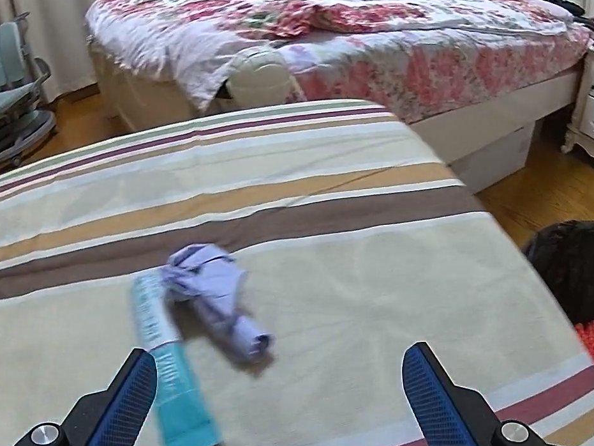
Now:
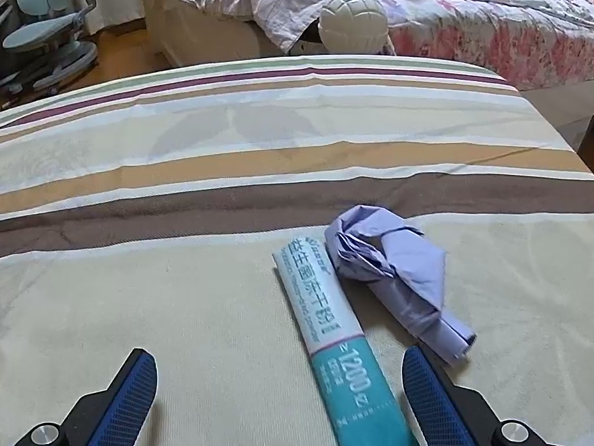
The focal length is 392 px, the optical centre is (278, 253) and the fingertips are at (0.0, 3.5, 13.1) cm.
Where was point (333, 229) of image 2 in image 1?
[166, 265]
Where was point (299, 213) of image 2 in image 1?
[155, 257]
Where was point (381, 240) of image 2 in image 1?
[199, 269]
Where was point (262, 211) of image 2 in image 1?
[129, 258]
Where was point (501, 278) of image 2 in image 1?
[317, 289]
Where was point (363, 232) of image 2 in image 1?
[187, 265]
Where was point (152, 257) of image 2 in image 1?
[52, 299]
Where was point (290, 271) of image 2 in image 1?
[133, 300]
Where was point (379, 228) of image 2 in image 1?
[200, 260]
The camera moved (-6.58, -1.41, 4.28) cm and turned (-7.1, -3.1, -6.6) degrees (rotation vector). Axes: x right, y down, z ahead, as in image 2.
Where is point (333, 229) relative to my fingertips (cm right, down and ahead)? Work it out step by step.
Same point in image 1: (166, 265)
Lens distortion: small
With the camera's turn undone = (166, 265) rotated by (7.1, 3.1, 6.6) degrees = (190, 205)
Parallax in x = 190 − 333 = -143 px
Pixels from centre = 190 − 278 = -88 px
Depth = (focal length × move right − pixels from centre × move ahead) ÷ parallax = (392 × (-6.58) − (-88) × 4.28) ÷ (-143) = (-2579.36 − (-376.64)) ÷ (-143) = -2202.72 ÷ (-143) = 15.4 cm
Right of the camera = (x − centre x) × depth ÷ focal length = (333 − 278) × 15.4 ÷ 392 = 2.2 cm
Down from the camera = (y − centre y) × depth ÷ focal length = (229 − 253) × 15.4 ÷ 392 = -0.9 cm
From the fingertips = (right, down, depth) − fingertips = (2.2, -0.9, 15.4) − (0.0, 3.5, 13.1) = (2.2, -4.4, 2.3) cm
Between the fingers? no
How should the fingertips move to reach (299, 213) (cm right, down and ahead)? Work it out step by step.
Same point in image 1: (155, 257)
Lens distortion: small
With the camera's turn undone = (155, 257) rotated by (7.1, 3.1, 6.6) degrees = (180, 196)
Parallax in x = 180 − 299 = -119 px
Pixels from centre = 180 − 278 = -98 px
Depth = (focal length × move right − pixels from centre × move ahead) ÷ parallax = (392 × (-6.58) − (-98) × 4.28) ÷ (-119) = (-2579.36 − (-419.44)) ÷ (-119) = -2159.92 ÷ (-119) = 18.2 cm
Right of the camera = (x − centre x) × depth ÷ focal length = (299 − 278) × 18.2 ÷ 392 = 1.0 cm
Down from the camera = (y − centre y) × depth ÷ focal length = (213 − 253) × 18.2 ÷ 392 = -1.9 cm
From the fingertips = (right, down, depth) − fingertips = (1.0, -1.9, 18.2) − (0.0, 3.5, 13.1) = (1.0, -5.4, 5.1) cm
Between the fingers? no
